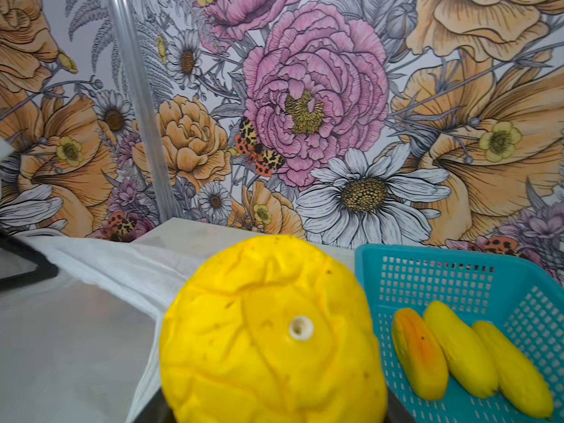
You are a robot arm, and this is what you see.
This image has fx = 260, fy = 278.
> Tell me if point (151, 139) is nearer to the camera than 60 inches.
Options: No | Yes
Yes
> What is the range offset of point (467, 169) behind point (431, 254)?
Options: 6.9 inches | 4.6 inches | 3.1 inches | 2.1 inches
3.1 inches
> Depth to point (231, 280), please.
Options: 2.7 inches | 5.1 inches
2.7 inches
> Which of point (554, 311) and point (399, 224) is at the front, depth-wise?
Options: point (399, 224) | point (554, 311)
point (554, 311)
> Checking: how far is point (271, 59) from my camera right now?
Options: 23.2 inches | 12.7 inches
23.2 inches
